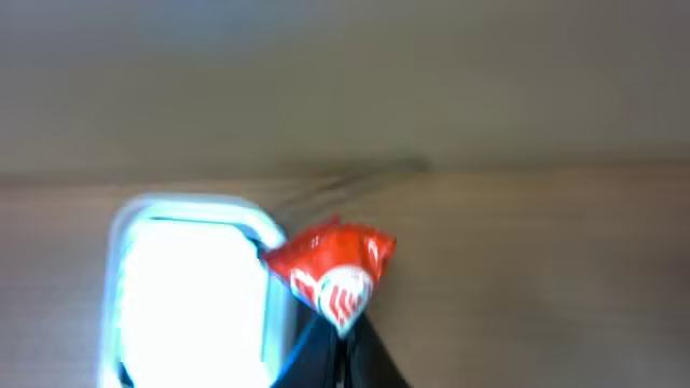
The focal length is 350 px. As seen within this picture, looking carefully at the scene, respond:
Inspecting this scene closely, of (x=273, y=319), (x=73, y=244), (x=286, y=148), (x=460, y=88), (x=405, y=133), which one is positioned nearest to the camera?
(x=273, y=319)

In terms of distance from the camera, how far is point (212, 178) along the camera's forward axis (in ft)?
0.930

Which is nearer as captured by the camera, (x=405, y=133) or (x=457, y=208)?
(x=405, y=133)

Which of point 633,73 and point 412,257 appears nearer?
point 633,73

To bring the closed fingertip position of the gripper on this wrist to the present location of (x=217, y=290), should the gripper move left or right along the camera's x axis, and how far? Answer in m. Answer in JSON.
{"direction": "left", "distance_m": 0.058}

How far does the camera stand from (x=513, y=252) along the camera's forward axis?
0.763 feet

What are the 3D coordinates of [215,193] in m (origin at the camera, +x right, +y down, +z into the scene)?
(-0.102, 0.001, 0.281)

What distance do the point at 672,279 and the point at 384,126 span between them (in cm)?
20.1

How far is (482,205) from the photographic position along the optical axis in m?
0.250

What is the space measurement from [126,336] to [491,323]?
0.203 metres

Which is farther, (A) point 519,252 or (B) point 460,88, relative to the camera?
(A) point 519,252

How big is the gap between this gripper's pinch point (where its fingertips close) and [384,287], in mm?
145

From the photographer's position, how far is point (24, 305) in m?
0.258

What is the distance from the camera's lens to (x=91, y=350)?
0.780 ft

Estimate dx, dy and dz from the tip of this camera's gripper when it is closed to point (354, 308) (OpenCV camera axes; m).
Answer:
(0.003, -0.010, -0.021)

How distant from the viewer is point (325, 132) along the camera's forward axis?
0.227 metres

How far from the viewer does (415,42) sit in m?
0.165

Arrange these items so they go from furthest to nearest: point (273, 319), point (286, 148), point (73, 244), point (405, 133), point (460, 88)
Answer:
point (73, 244) > point (286, 148) > point (405, 133) > point (460, 88) > point (273, 319)

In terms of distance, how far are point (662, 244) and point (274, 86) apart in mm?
263

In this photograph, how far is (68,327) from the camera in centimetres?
24.7

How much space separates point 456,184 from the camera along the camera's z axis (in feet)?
0.853

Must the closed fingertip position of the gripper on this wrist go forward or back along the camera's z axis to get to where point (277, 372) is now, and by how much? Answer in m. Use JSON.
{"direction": "forward", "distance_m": 0.060}

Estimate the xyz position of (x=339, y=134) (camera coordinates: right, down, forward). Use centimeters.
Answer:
(-0.2, -3.8, 22.9)

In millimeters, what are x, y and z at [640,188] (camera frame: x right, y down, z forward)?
(209, -3, 242)

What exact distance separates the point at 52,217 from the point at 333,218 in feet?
0.792

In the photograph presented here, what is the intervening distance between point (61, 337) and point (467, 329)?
277mm

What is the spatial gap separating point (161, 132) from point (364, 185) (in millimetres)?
147
